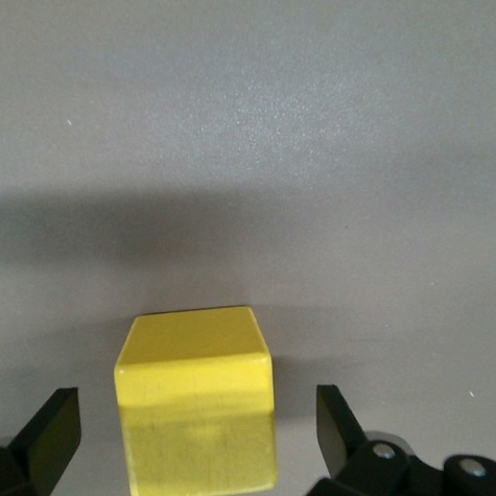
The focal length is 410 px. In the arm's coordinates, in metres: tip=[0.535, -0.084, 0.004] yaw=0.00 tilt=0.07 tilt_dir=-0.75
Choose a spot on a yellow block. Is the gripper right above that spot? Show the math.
Yellow block: pixel (193, 411)
Spot straight below the gripper: (198, 394)
Gap right in the image ≈ -0.001 m
Gap up in the image ≈ 0.015 m (as if seen from straight overhead; perspective puts the point's pixel below the landing spot)
Image right, in the arm's axes = (cos(yaw), sin(yaw)) = (cos(0.00), sin(0.00)) = (1.000, 0.000)
Image up, in the arm's axes = (-sin(yaw), cos(yaw)) = (0.000, 1.000)
Move = gap right · image right + gap up · image up = -0.001 · (1.000, 0.000) + 0.015 · (0.000, 1.000) = (-0.001, 0.015) m
Goal = tip + move = (0.535, -0.084) + (-0.001, 0.015) = (0.534, -0.069) m
Length of the move = √((-0.001)² + 0.015²) = 0.015 m
Lined up (within 0.02 m)? 0.015 < 0.02, so yes
